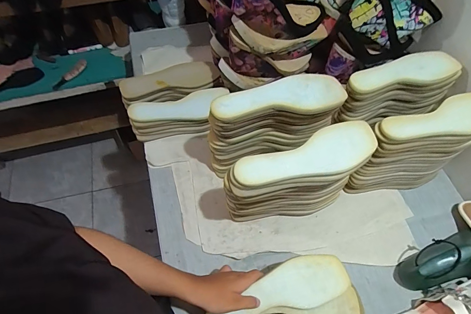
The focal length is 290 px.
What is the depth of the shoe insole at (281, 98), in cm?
53.7
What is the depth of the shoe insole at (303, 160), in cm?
47.7
